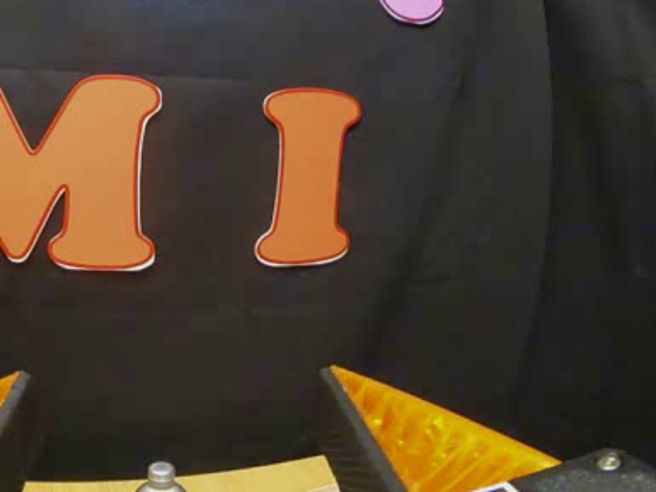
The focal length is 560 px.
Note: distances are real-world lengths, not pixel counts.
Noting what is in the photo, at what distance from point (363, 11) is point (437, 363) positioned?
0.721m

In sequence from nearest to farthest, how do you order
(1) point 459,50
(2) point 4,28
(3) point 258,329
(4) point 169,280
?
(2) point 4,28 → (4) point 169,280 → (3) point 258,329 → (1) point 459,50

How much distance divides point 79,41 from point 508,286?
89.3 cm

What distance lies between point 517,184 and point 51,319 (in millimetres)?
830

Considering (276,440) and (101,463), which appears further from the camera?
(276,440)

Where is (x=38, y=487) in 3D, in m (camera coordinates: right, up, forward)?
(-0.388, -0.438, 0.682)

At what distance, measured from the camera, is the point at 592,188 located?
0.963 metres

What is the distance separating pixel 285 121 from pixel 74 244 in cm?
37.0

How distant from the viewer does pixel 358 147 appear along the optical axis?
0.877 m

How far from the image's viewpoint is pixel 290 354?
0.898 m

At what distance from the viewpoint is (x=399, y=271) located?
961mm

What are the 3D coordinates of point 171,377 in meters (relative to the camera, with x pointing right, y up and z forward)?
(-0.227, -0.237, 0.816)

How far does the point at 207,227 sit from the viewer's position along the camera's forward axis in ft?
2.598

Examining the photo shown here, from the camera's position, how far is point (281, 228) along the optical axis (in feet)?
2.768

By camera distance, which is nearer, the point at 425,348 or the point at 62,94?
the point at 62,94

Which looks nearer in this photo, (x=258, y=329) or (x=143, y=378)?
(x=143, y=378)

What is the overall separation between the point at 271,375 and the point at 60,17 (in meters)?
0.708

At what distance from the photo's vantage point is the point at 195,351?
0.825 meters

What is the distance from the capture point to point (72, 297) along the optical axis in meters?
0.729

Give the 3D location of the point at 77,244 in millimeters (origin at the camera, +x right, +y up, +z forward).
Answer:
(-340, -5, 714)

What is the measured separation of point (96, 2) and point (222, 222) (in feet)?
1.347

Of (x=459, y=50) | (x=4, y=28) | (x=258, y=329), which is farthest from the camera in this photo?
(x=459, y=50)

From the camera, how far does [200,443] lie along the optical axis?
0.860m
